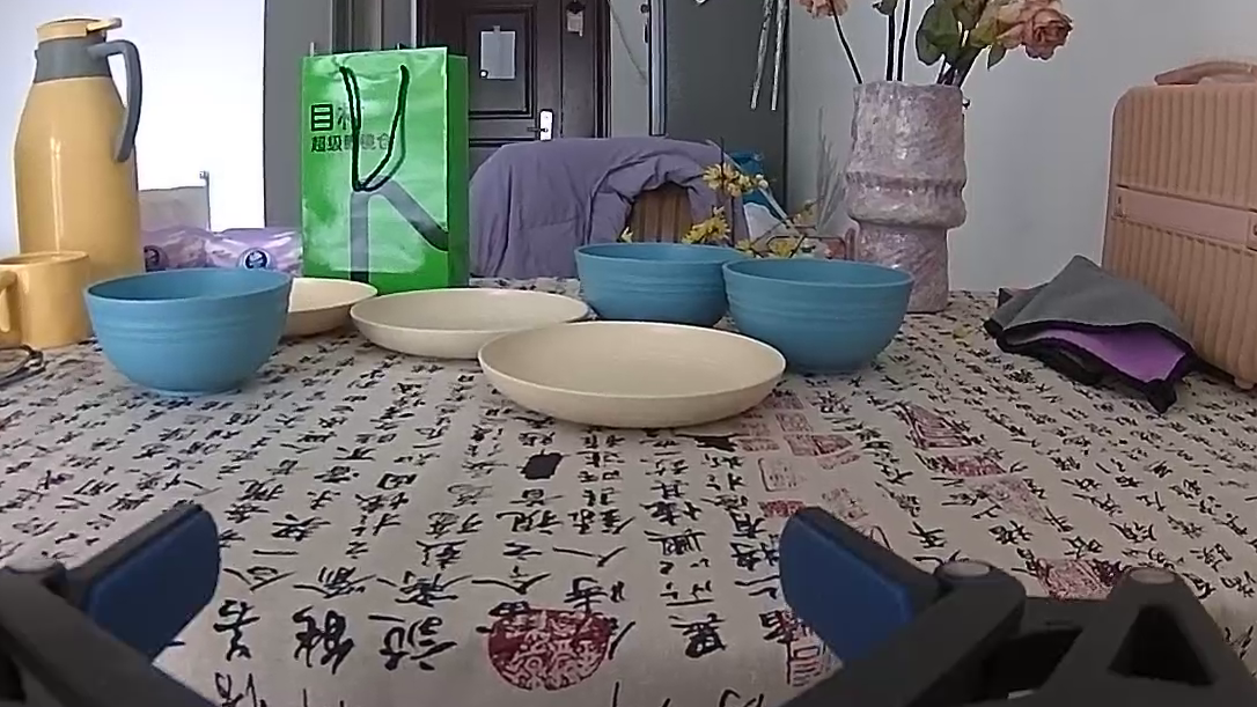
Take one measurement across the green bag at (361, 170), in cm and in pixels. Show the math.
Actual size ≈ 19.2 cm
Edges: (302, 170), (468, 170)
Size in pixels = 468 - 302 = 166 px
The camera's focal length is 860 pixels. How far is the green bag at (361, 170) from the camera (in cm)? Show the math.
Depth = focal length × actual size / size in pixels = 860 × 19.2 / 166 = 99.5 cm
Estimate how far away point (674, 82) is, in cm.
348.5
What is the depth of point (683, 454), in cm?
45.9
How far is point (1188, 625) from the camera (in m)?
0.062
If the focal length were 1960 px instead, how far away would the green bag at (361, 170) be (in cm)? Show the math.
Depth = focal length × actual size / size in pixels = 1960 × 19.2 / 166 = 226.7 cm
